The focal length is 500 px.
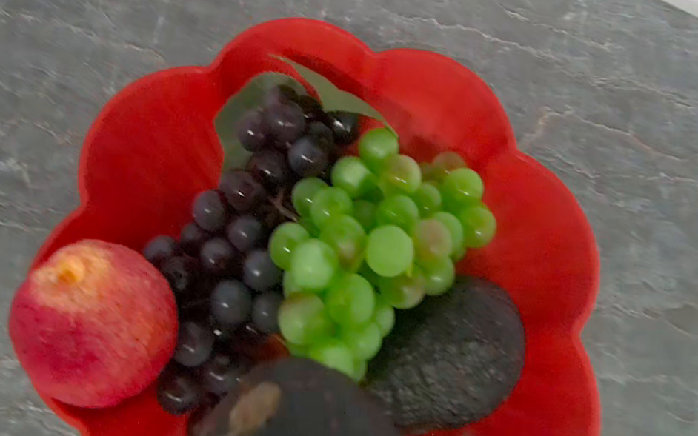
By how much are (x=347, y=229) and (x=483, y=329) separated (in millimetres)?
72

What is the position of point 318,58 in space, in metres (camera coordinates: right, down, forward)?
(-0.017, -0.081, 0.264)

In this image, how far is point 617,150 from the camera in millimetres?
337

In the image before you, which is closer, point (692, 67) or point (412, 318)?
point (412, 318)

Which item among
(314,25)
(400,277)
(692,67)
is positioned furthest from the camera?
(692,67)

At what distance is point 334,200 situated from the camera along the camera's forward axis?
0.688 feet

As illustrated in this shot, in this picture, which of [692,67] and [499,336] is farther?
[692,67]

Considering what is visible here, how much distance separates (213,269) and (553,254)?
0.165m

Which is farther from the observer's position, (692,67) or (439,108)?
(692,67)

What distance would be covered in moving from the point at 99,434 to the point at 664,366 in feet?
0.949

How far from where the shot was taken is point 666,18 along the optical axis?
0.383 meters

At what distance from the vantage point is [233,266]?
219mm

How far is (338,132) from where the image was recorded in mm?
244

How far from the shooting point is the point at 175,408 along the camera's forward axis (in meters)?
0.203

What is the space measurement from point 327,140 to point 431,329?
9.2 cm

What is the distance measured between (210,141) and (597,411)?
0.214m

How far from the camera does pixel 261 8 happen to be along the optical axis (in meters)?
0.320

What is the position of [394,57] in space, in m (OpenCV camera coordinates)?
(0.023, -0.081, 0.266)

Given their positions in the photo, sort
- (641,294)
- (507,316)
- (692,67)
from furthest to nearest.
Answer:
(692,67)
(641,294)
(507,316)

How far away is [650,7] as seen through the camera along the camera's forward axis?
384mm

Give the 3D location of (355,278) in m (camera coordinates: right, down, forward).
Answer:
(0.002, 0.021, 0.188)

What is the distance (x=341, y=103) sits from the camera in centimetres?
22.7

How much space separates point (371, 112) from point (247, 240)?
80 mm
